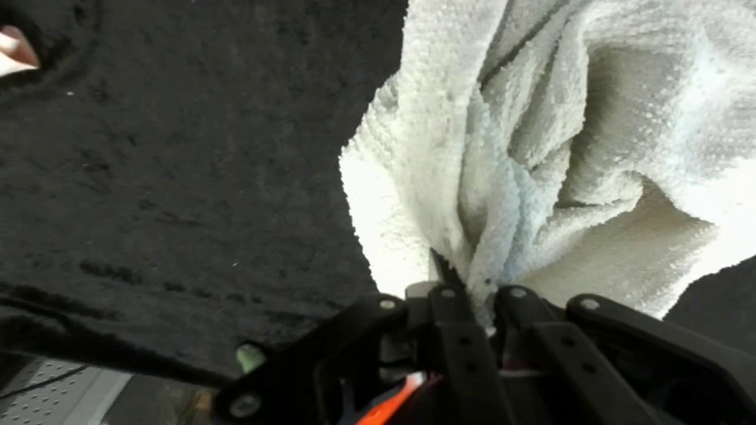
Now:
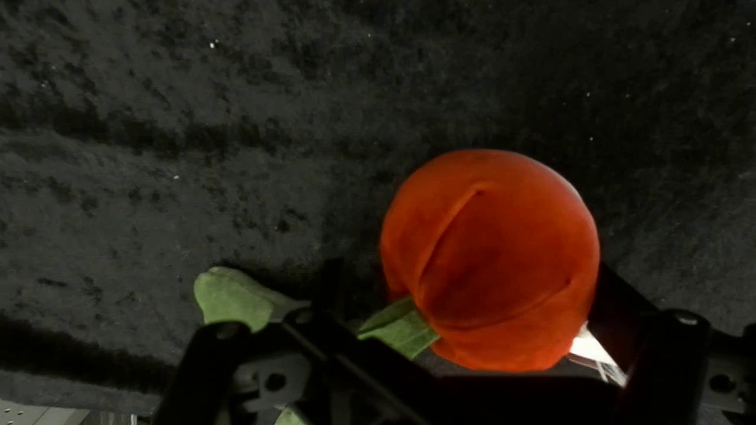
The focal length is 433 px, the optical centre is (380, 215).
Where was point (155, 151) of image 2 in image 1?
[196, 296]
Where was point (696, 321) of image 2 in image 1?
on the gripper
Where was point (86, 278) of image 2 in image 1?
[166, 337]
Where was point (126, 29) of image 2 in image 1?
[177, 252]
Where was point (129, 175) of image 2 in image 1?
[183, 303]
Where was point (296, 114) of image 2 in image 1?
[264, 291]
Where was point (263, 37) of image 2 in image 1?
[245, 262]
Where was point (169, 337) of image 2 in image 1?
[210, 364]
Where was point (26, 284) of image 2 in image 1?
[136, 336]
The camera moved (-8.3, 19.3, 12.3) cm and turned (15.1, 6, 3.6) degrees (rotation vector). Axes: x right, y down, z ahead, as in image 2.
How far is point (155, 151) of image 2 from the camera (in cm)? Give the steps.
In image 1: (196, 296)
Lens distortion: small
With the camera's turn undone = (196, 296) rotated by (-15.1, -6, -3.6) degrees = (128, 447)
Parallax in y = 447 − 151 = 296 px
Pixels from centre = 447 − 215 = 232 px
Depth = (focal length × move down − pixels from centre × move ahead) / parallax = (433 × 19.3 − 232 × 12.3) / 296 = (8356.9 − 2853.6) / 296 = 5503.3 / 296 = 18.6 cm
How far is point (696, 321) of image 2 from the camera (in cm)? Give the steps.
In image 1: it moves with the camera, so can't triangulate
Depth by eye ≈ 11.4 cm
